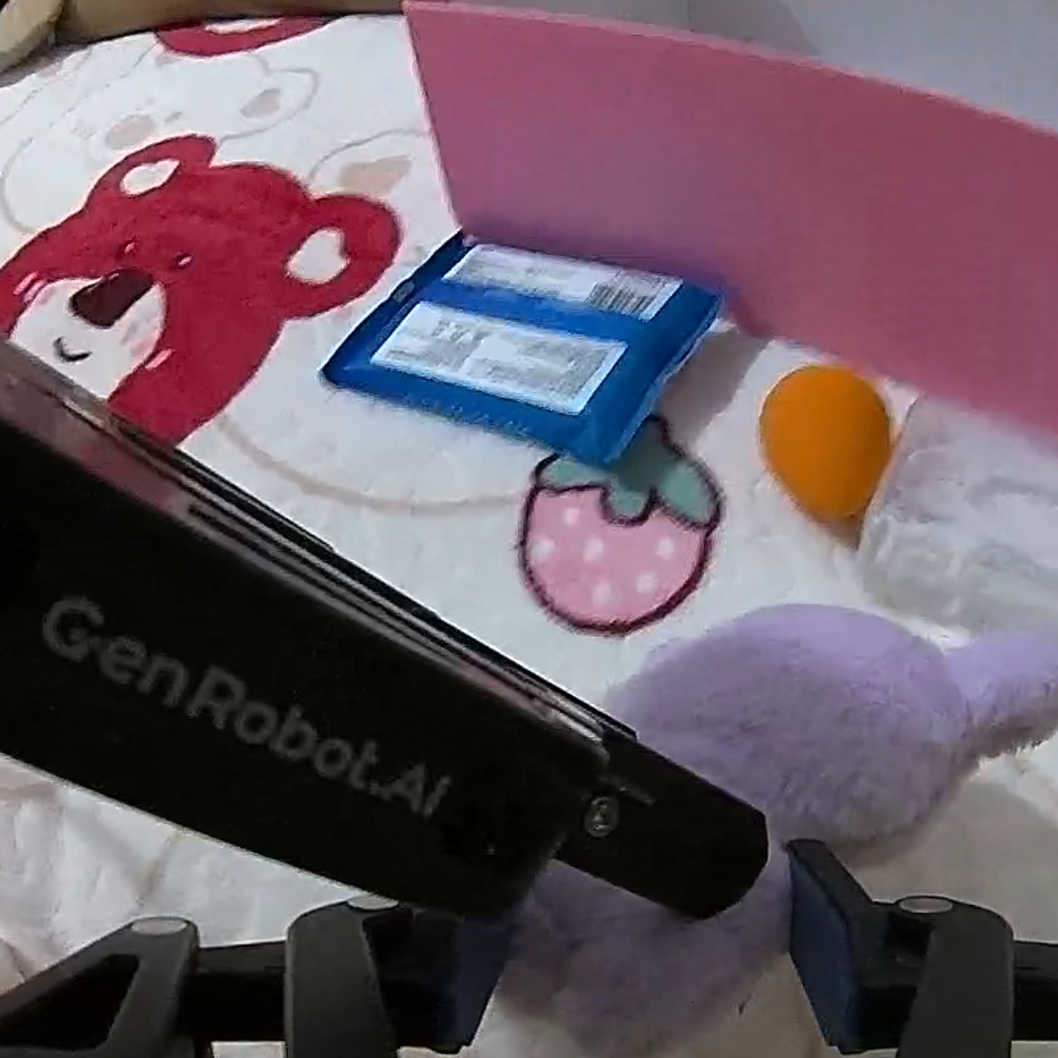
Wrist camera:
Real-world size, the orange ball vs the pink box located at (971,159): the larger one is the pink box.
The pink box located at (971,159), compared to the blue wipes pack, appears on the right side in the image.
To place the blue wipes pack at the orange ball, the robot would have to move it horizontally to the right in the image.
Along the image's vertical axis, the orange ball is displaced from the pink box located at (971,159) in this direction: down.
